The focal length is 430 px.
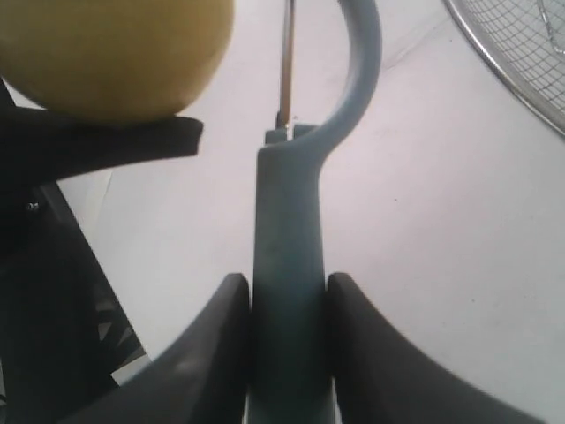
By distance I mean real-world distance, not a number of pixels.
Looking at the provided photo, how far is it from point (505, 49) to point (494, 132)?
4.7cm

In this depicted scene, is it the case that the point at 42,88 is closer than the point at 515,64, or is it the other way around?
the point at 42,88

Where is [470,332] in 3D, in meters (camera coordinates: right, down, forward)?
(0.093, 0.069, 0.218)

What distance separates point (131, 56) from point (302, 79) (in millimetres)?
219

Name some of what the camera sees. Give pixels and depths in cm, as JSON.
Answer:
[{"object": "peeler", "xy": [288, 291], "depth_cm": 10.2}, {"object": "lemon", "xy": [115, 53], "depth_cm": 8.3}]

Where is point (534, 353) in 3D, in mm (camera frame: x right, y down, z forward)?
(118, 75, 205)

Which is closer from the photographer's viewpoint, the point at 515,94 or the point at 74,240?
the point at 515,94

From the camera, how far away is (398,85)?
0.263 metres

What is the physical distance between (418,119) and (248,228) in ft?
0.410

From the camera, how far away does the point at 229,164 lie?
303mm

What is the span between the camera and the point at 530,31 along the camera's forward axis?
0.235 meters

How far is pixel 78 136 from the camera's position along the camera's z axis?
10.4 cm

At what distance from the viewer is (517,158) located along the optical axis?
22.7 cm

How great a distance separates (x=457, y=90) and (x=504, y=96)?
0.024 m

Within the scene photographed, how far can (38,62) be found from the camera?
8.0cm

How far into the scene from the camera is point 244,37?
32.4cm

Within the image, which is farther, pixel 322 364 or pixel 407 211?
pixel 407 211

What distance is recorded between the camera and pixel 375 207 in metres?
0.252
